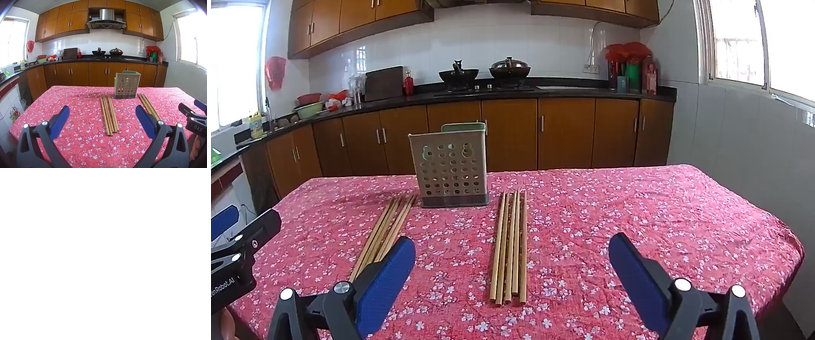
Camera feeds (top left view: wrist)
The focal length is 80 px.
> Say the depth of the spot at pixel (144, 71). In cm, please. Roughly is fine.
It's roughly 153 centimeters from the lens.
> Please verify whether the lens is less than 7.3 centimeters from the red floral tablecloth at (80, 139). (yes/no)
No.
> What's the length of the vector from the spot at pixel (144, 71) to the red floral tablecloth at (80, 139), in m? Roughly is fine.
My estimate is 1.71 meters.
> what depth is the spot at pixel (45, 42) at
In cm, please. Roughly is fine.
Estimated at 175 centimeters.
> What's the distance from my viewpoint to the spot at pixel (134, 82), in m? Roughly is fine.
Close to 0.39 meters.
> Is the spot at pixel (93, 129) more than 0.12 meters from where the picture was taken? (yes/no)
Yes.
